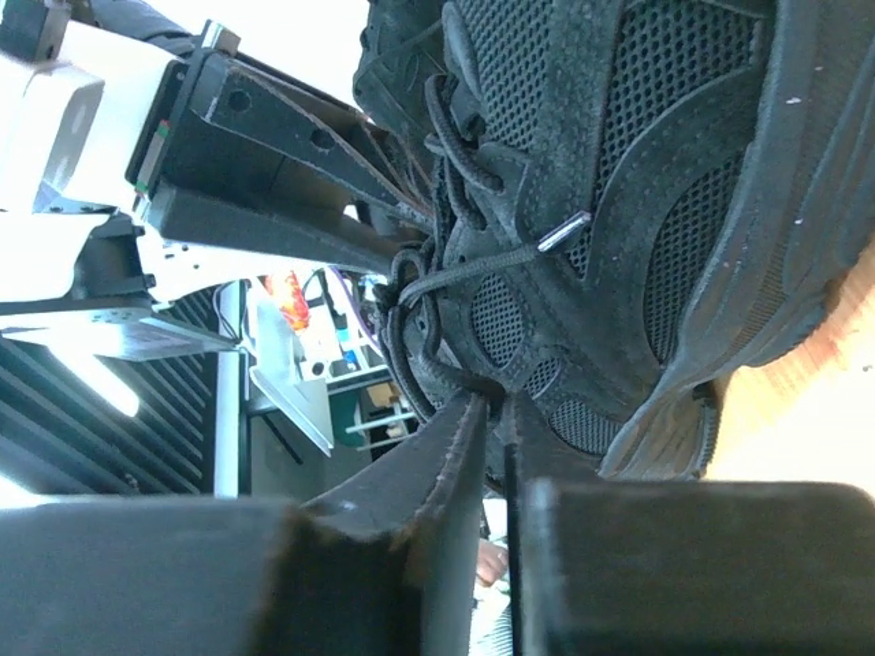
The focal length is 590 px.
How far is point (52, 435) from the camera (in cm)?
336.1
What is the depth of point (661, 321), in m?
0.139
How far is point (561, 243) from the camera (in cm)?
13.0
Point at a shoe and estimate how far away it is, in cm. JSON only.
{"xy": [666, 142], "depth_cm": 10.4}
